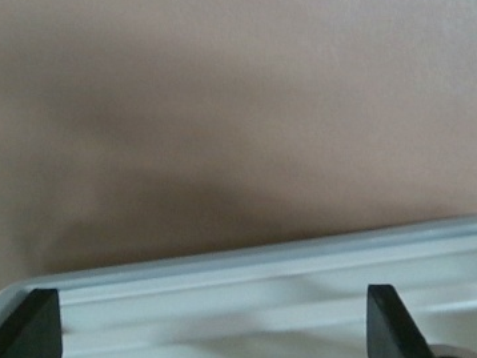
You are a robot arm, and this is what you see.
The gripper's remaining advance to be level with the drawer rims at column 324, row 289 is three inches.
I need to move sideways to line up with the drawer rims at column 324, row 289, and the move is two inches to the right.
